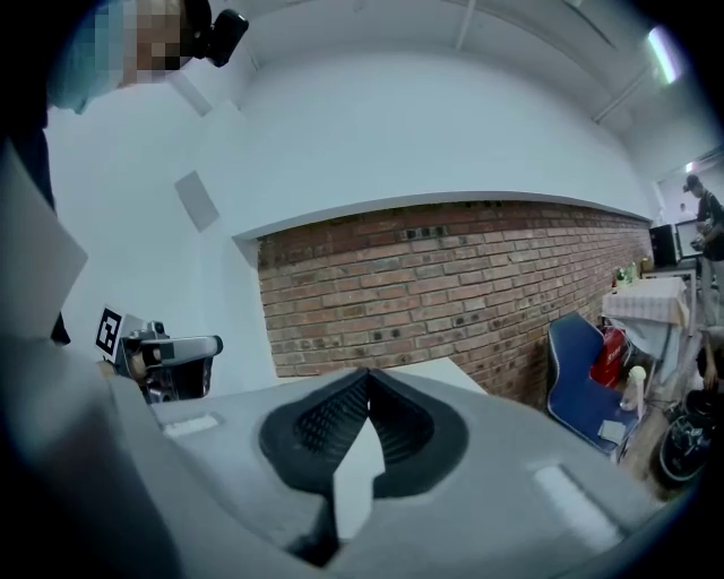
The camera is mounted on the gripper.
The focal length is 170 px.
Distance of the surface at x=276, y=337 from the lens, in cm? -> 74.0 centimeters
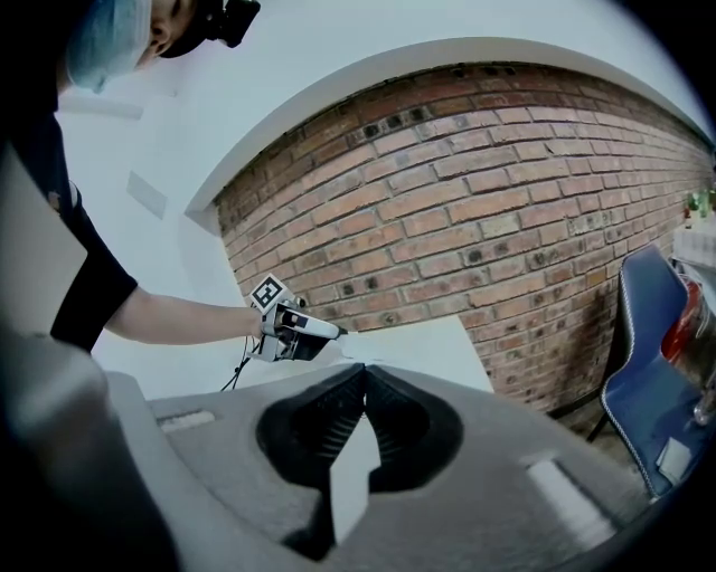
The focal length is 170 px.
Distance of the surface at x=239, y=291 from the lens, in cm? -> 67.8 centimeters
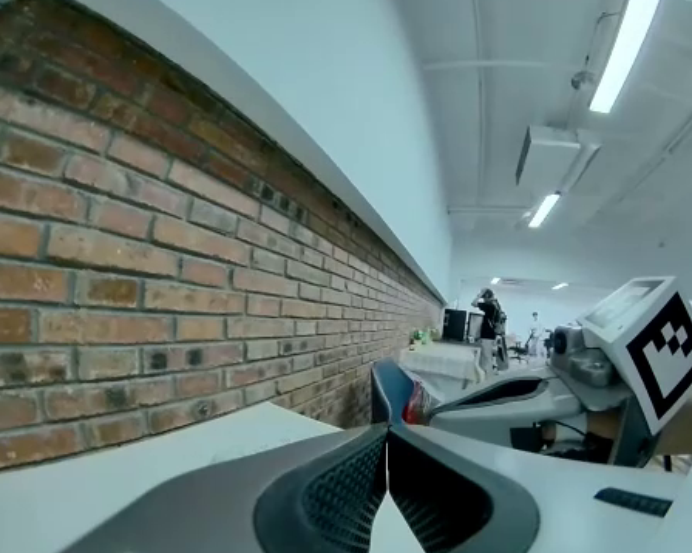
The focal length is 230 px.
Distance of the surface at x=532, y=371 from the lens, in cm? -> 14.2 centimeters
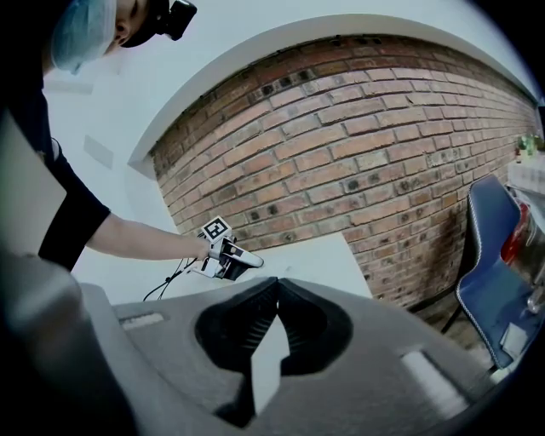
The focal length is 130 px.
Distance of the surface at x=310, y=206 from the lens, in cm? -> 44.0 centimeters
